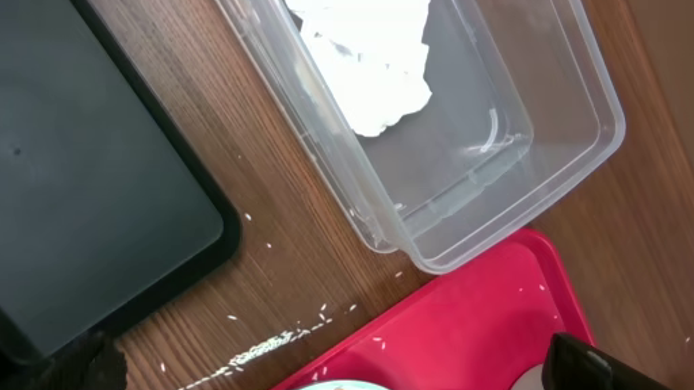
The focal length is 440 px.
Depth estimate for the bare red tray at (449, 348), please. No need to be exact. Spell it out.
thirty-nine centimetres

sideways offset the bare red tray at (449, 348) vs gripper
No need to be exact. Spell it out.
right by ten centimetres

